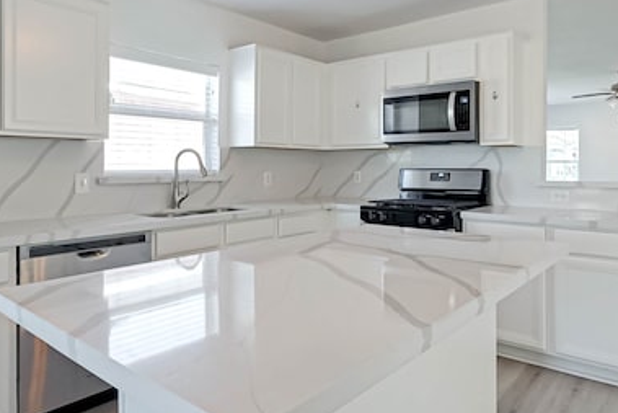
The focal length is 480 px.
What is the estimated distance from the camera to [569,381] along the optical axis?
282 cm

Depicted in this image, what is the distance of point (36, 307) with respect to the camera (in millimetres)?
949

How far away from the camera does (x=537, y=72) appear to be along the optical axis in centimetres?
325

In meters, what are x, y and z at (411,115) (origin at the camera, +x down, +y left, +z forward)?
(-0.69, -0.76, 3.51)

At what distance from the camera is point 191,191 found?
3399mm

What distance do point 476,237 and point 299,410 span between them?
1369 mm

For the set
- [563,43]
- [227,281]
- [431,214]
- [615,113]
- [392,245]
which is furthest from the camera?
[615,113]

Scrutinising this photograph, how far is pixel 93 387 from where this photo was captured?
94.4 inches

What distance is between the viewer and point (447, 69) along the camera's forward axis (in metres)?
3.35

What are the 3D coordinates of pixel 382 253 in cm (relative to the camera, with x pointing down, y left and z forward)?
(14, -23, 153)

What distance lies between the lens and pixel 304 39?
4.24 metres

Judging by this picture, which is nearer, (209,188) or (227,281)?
(227,281)

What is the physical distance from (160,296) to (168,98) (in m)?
2.52

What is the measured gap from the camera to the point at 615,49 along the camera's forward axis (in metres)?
4.82

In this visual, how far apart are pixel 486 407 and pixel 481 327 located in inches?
12.9

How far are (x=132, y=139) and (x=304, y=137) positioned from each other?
1403mm

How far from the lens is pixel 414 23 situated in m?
3.80

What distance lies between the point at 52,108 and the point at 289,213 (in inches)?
65.8

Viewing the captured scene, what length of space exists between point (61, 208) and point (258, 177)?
5.32 ft

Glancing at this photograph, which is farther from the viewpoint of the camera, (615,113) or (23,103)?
(615,113)

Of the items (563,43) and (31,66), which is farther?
(563,43)

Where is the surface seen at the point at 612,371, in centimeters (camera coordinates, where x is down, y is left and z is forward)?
(89, -166, 276)

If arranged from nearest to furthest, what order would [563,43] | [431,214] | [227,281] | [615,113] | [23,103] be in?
[227,281]
[23,103]
[431,214]
[563,43]
[615,113]
